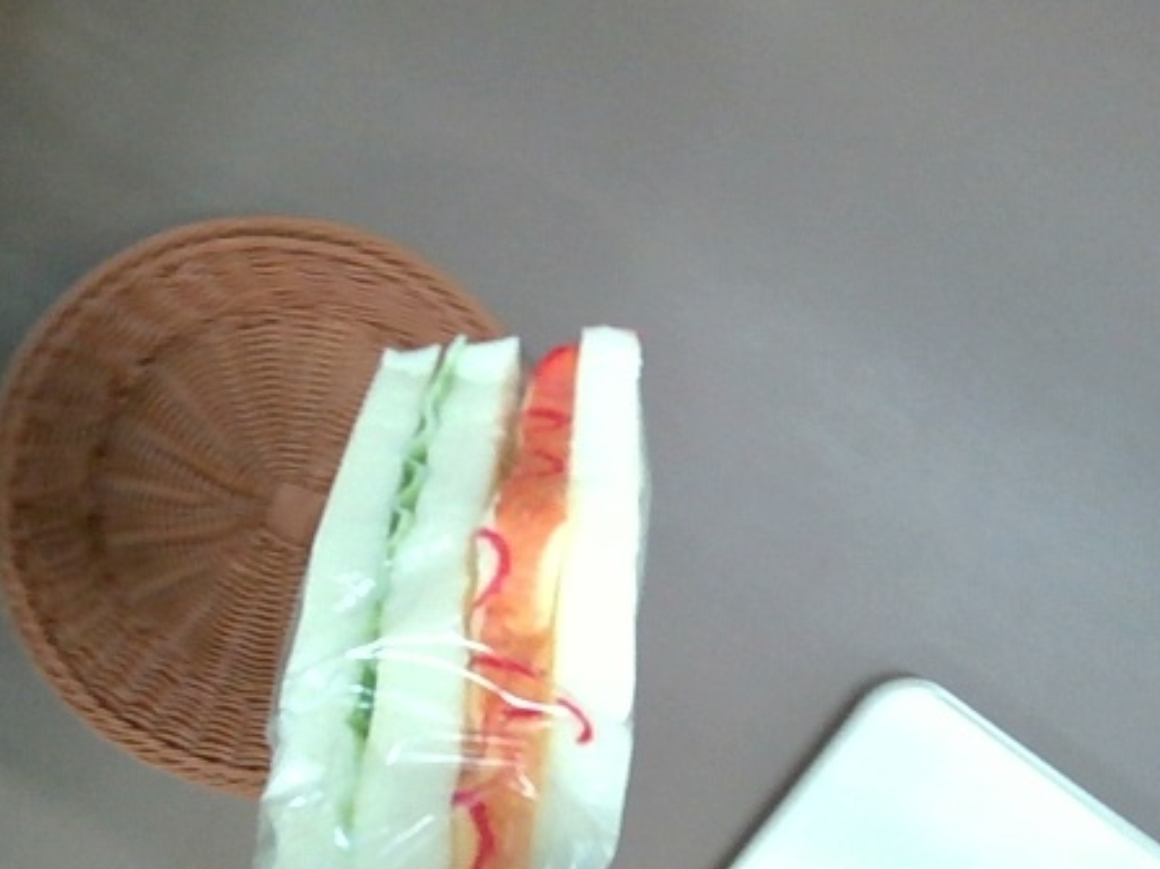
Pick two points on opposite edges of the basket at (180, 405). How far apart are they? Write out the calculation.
Real size ≈ 27.6 cm
Opposite edges: (70, 703), (323, 224)
Size in the image = √((323 − 70)² + (703 − 224)²) = 542 px
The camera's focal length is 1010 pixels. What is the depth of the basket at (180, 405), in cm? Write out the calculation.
Depth = focal length × real size ÷ size in the image = 1010 × 27.6 ÷ 542 = 51.4 cm
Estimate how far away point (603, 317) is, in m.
0.544
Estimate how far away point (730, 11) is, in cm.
52.2
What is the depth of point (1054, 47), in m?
0.525
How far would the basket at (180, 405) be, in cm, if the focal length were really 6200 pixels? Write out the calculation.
Depth = focal length × real size ÷ size in the image = 6200 × 27.6 ÷ 542 = 315.7 cm
